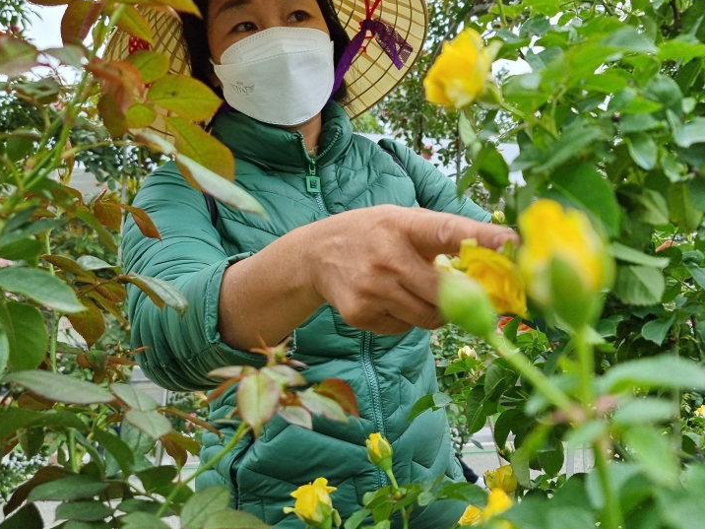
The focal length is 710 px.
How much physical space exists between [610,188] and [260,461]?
76cm

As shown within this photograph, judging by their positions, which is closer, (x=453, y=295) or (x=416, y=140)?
(x=453, y=295)

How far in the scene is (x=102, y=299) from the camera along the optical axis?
62cm

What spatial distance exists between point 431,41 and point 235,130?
2.54m

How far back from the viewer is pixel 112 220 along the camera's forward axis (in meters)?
0.60

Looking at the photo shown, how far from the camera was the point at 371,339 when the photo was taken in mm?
1039

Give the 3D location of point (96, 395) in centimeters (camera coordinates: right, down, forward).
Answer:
(-15, 7, 41)

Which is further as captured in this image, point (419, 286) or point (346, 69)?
point (346, 69)

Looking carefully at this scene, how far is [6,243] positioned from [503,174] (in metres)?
0.29

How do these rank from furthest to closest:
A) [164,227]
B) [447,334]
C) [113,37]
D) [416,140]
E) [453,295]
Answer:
[416,140], [447,334], [113,37], [164,227], [453,295]

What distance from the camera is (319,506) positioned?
0.49m

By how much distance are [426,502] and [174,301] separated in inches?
9.5

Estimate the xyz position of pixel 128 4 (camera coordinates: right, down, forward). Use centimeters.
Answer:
(-14, -16, 46)

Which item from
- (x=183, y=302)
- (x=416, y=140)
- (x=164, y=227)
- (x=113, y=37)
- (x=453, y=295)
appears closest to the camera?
(x=453, y=295)

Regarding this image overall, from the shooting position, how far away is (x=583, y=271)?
21 centimetres

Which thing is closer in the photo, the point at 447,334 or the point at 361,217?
the point at 361,217

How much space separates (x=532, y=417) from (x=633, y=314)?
0.36 ft

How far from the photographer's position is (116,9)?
47 centimetres

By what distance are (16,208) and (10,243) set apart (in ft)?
0.11

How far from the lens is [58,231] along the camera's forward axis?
8.38ft

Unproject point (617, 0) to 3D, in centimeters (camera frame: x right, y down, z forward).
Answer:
(21, -21, 55)

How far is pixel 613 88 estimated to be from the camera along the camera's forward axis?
36cm

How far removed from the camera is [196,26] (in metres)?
1.24
